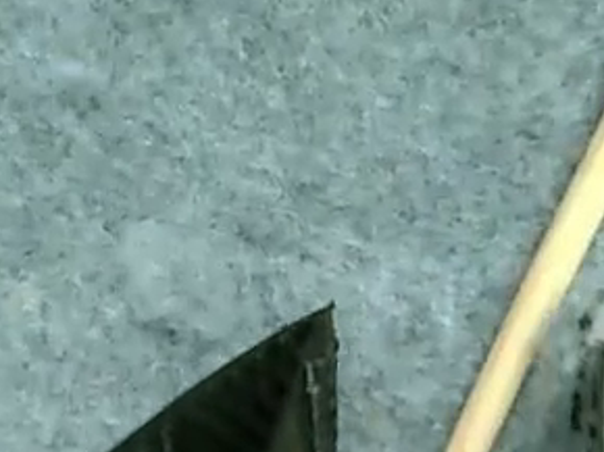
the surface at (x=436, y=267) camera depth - 119mm
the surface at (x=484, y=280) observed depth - 119mm
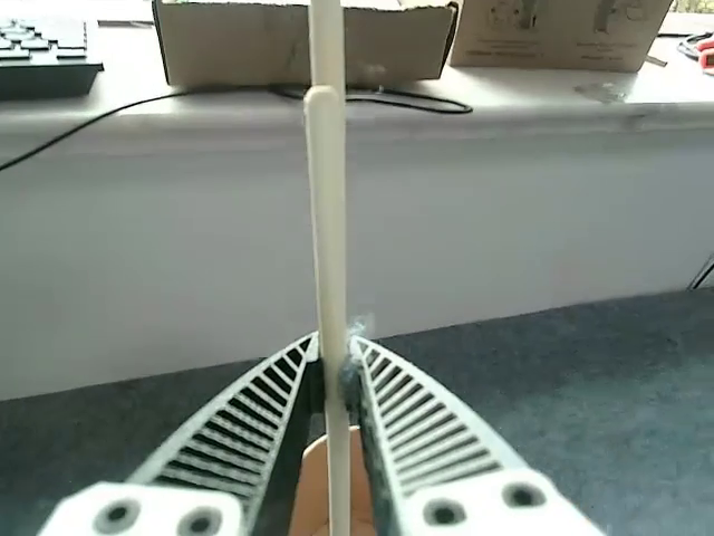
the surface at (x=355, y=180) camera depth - 381mm
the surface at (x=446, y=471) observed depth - 84mm
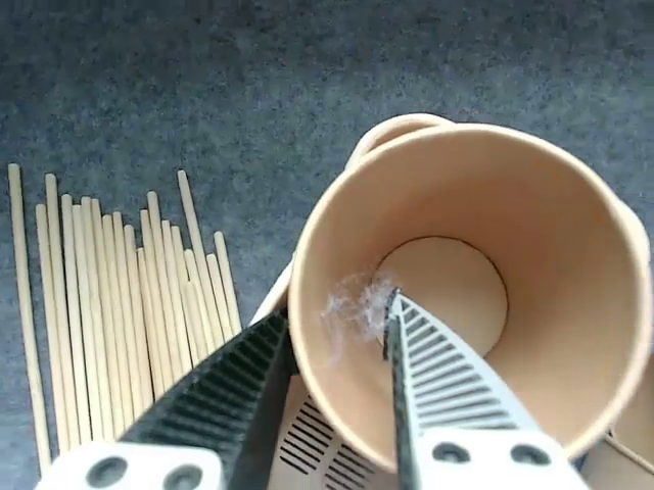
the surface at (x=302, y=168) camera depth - 264mm
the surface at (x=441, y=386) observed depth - 94mm
